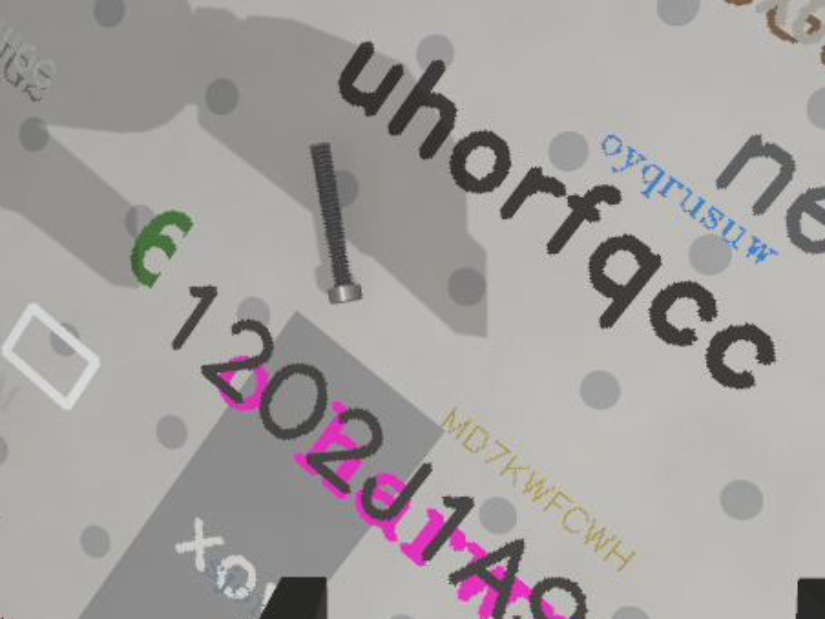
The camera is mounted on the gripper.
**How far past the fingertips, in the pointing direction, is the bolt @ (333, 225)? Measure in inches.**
3.9 in

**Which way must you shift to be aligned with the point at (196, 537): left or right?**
Left

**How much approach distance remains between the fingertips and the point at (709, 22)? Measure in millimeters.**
86 mm

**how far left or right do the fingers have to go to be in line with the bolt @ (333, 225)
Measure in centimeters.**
Left: 4.7 cm

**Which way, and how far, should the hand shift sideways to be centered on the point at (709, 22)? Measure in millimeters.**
Right: 50 mm

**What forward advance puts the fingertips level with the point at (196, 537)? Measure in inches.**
4.4 in

